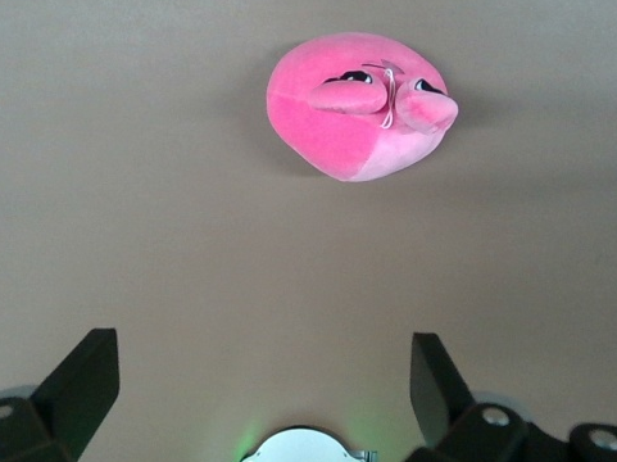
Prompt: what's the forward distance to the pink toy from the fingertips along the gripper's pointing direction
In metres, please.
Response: 0.238 m

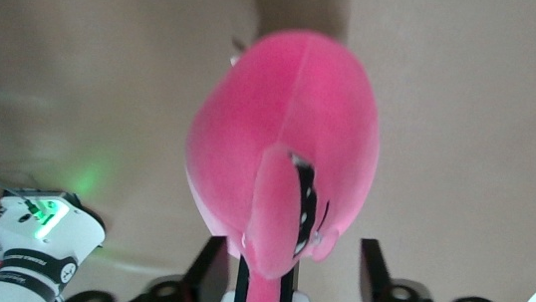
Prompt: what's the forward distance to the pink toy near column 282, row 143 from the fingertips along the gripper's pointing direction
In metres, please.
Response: 0.090 m

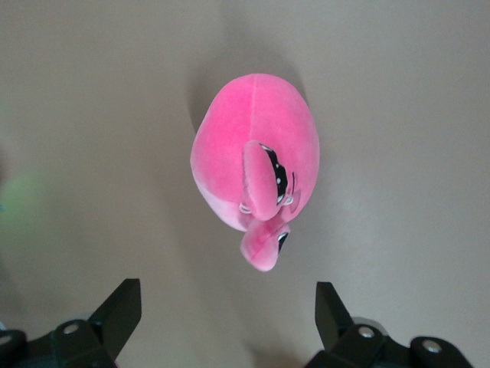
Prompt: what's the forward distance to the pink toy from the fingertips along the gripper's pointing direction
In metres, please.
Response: 0.080 m

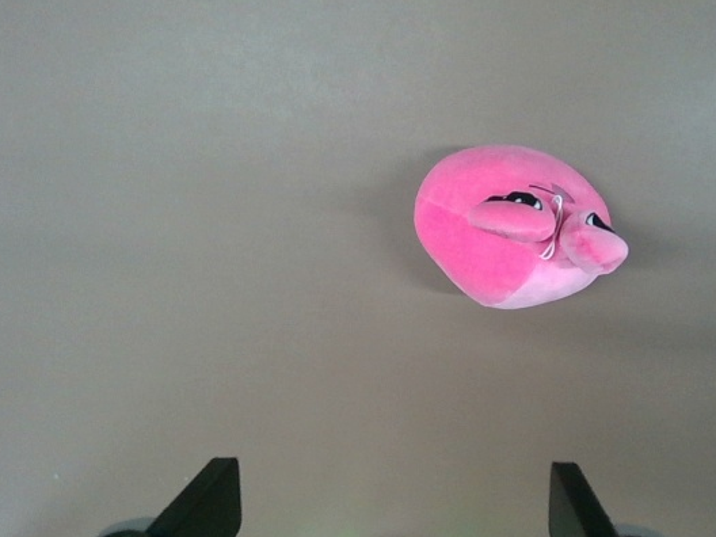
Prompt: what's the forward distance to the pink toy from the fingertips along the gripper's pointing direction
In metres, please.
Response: 0.222 m

